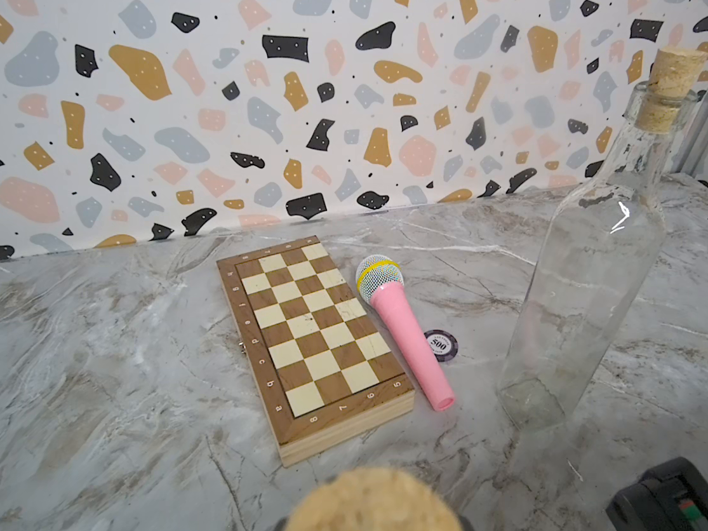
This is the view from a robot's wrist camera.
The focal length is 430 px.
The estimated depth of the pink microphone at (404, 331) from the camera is 16.0in.
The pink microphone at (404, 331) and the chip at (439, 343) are 1.9in apart.
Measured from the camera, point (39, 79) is 18.8in away.
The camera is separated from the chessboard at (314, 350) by 15.3in.
